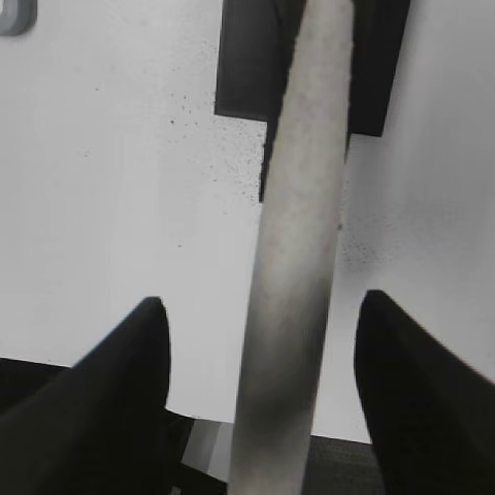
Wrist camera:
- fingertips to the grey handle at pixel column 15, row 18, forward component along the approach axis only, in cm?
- Estimated 14.6 centimetres.
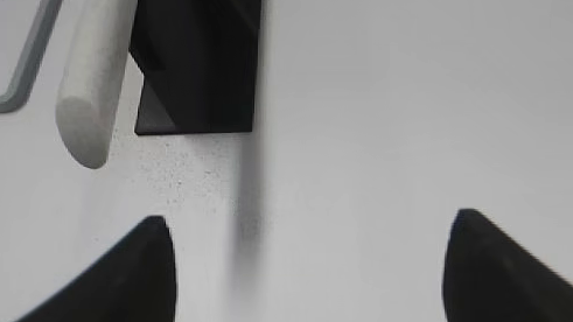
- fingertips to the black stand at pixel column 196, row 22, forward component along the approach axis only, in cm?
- Estimated 25.4 centimetres.
